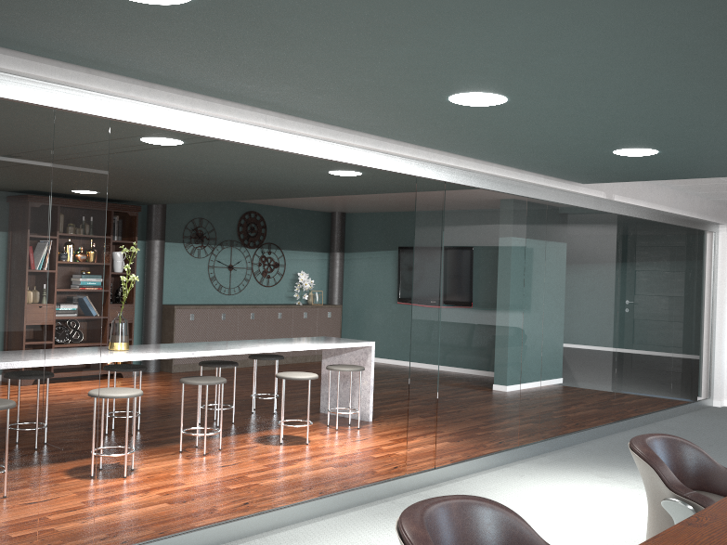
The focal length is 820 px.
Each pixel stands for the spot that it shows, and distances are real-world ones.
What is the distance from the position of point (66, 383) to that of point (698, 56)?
2.63m

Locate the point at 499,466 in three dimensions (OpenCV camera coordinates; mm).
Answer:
(930, 1331, 5618)

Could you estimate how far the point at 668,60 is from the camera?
2720 mm

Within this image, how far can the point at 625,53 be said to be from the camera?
266cm

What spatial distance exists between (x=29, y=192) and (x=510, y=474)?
11.6ft

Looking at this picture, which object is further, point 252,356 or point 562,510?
point 252,356

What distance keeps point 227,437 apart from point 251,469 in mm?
1037

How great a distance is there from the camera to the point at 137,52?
2938mm

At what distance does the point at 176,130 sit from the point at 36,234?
77cm

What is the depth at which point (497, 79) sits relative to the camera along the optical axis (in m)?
3.08

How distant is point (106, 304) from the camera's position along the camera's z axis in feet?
30.9

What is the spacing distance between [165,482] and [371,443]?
1809mm

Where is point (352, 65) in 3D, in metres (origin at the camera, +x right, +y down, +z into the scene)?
(-0.04, -0.75, 2.98)

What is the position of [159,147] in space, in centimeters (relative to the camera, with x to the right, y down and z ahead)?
(-128, -79, 522)

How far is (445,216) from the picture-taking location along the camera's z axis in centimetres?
512

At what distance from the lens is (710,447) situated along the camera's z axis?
6.48 meters

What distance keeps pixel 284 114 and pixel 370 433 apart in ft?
11.2

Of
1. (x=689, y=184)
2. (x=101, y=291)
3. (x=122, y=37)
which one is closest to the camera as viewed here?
(x=122, y=37)

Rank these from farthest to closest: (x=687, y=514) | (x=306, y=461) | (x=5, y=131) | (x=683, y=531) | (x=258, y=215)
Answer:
(x=258, y=215)
(x=306, y=461)
(x=5, y=131)
(x=687, y=514)
(x=683, y=531)

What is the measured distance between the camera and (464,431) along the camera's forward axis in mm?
5338

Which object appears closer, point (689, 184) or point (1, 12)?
point (1, 12)

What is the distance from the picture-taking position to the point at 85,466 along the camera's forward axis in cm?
338

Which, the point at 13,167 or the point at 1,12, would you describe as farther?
the point at 13,167
